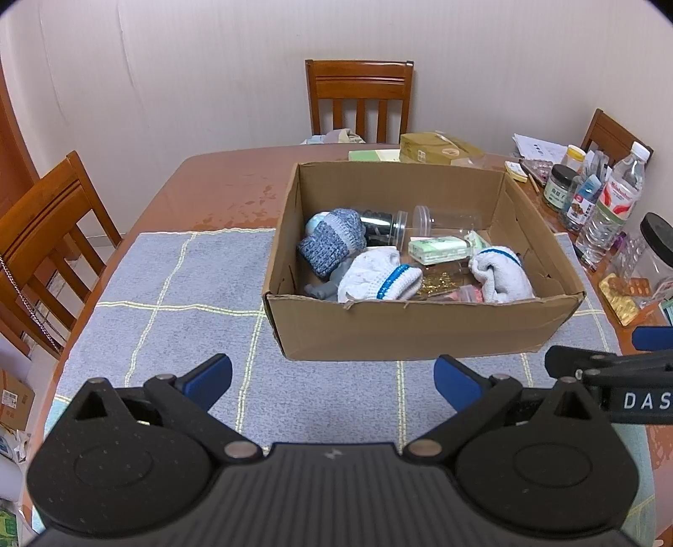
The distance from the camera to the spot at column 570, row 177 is 44 centimeters.
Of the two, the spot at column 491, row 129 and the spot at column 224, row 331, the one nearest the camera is the spot at column 224, row 331.
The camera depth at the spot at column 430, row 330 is 25 centimeters.
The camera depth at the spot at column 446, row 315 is 23 centimeters.
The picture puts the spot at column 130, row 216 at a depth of 145 centimeters.
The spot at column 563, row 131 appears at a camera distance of 100 centimeters.
